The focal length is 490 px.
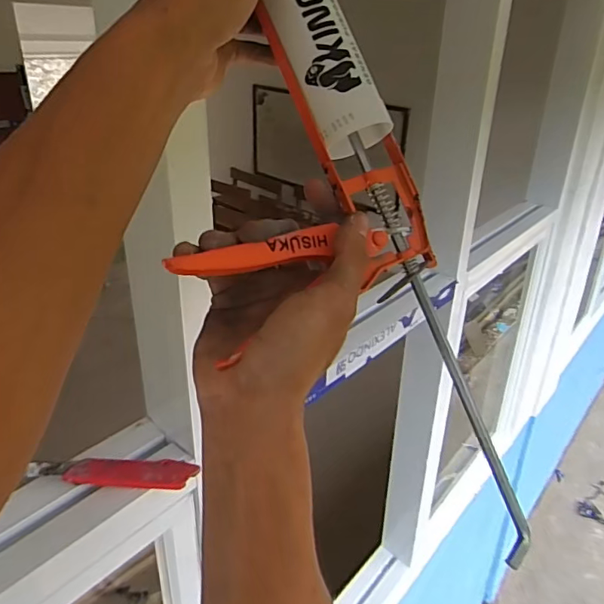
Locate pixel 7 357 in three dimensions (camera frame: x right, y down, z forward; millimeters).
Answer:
(-99, 18, 176)

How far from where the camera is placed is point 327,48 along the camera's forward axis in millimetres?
282

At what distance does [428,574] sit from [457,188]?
6.158 feet

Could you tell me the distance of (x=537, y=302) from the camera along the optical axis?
1.559 metres

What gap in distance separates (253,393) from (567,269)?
5.114 ft

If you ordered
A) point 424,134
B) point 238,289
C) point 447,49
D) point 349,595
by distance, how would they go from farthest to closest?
1. point 349,595
2. point 424,134
3. point 447,49
4. point 238,289

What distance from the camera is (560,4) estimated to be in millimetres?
1132

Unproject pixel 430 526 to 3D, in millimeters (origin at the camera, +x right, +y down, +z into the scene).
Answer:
(359, 612, 1431)

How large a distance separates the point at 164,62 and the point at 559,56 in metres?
1.272

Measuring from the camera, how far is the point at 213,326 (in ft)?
0.939

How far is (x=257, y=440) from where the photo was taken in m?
0.257

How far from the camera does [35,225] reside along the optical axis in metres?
0.185

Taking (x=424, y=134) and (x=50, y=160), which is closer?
(x=50, y=160)

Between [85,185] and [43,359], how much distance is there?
0.227 feet

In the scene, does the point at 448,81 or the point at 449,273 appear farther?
the point at 449,273

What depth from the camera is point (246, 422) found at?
255 mm

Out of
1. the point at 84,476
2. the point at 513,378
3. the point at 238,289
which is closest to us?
the point at 238,289

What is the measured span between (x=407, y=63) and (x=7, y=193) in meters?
0.840

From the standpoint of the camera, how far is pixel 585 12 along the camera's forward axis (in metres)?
1.096

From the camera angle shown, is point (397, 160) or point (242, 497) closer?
point (242, 497)

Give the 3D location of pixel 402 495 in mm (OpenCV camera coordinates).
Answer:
(260, 487, 1316)

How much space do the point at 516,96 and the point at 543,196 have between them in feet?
0.951

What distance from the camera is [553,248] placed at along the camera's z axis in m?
1.440
